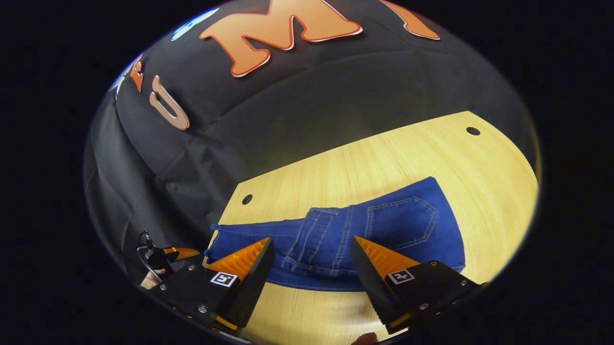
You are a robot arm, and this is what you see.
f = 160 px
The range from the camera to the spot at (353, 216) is 260 mm.
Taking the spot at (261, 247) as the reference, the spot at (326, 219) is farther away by 149 mm.
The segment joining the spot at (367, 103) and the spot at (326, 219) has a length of 354 mm.
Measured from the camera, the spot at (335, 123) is 421 mm away.
